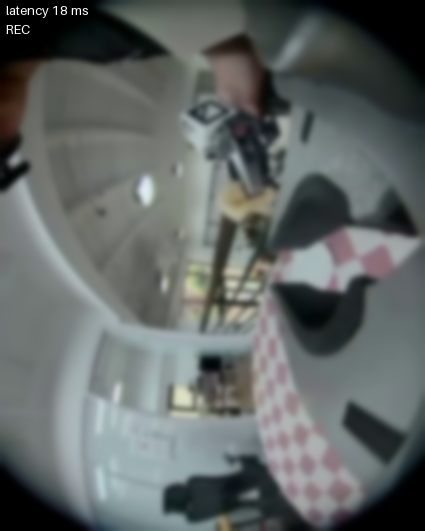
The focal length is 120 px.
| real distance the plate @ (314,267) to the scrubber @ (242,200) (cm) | 29 |
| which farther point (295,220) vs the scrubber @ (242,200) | scrubber @ (242,200) |
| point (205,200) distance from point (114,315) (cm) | 576 |
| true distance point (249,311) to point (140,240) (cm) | 477 |
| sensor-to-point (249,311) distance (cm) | 436 |
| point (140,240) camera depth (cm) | 421 |
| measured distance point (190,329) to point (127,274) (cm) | 308 |
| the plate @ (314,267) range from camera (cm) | 29 |
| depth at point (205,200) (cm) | 558 |
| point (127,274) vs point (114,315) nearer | point (114,315) |
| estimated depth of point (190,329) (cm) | 462 |
